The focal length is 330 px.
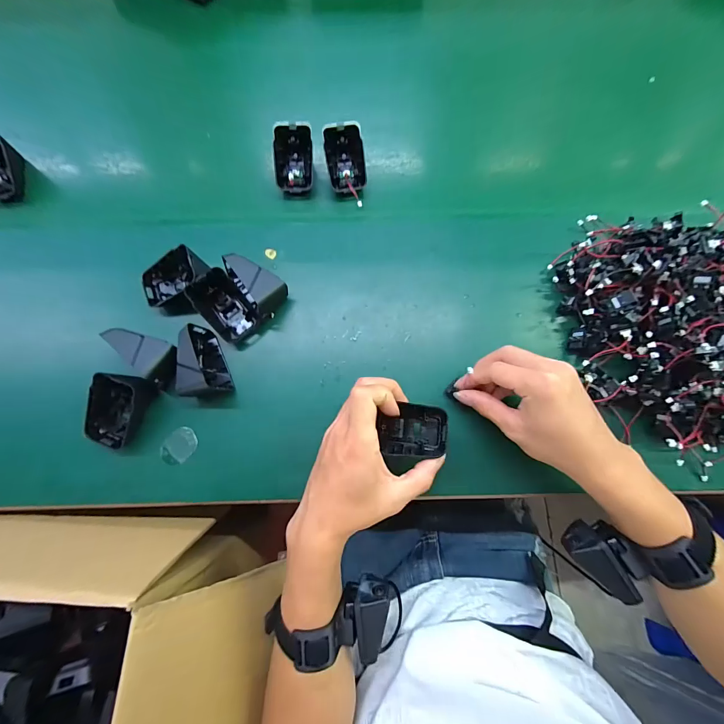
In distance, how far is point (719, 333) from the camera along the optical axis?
11.16 inches

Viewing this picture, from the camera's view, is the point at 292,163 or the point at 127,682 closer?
the point at 127,682

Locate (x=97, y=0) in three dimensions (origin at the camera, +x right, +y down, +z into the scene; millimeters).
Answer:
(-389, -532, 493)

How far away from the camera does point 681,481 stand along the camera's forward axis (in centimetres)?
33.2

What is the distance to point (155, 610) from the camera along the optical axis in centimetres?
24.4

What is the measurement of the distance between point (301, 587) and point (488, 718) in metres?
0.18

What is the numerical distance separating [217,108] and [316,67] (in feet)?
0.81

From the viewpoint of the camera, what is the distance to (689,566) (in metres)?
0.24

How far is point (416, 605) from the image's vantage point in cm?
37.0

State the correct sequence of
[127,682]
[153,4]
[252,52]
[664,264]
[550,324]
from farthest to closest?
[252,52] > [153,4] > [550,324] > [664,264] > [127,682]

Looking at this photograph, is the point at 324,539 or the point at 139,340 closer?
the point at 324,539

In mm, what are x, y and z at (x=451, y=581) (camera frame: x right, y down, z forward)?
(101, 248, 378)

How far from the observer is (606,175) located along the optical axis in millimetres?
1003

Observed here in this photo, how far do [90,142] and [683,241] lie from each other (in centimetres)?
84.8

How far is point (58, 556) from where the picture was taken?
0.42 m

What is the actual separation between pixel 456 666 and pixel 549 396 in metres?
0.27

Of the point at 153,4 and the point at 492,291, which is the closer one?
the point at 492,291

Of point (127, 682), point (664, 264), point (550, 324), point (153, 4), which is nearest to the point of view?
point (127, 682)

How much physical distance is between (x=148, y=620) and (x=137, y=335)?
9.06 inches

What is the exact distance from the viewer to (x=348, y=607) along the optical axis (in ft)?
0.94

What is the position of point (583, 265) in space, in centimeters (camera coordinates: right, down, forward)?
(22.3, -9.7, 33.7)

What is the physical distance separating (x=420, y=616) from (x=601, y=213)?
1290mm

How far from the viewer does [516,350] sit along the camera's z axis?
0.972 ft
